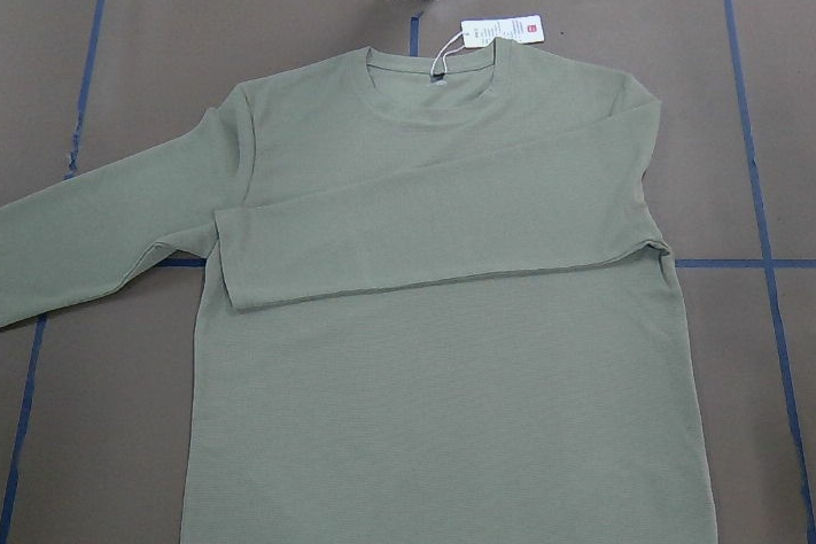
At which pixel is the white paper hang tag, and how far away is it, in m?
(523, 28), 1.018 m
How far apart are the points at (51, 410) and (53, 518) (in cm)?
11.2
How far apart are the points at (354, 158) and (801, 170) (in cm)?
52.7
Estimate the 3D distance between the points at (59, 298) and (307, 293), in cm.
26.7
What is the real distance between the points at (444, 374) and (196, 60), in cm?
51.1
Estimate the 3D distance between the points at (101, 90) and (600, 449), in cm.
72.7
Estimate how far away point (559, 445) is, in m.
0.82
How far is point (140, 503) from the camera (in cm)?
79.9
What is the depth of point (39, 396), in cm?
83.8
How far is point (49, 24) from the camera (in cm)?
101.6
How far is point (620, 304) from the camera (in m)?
0.88
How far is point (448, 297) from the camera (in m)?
0.89
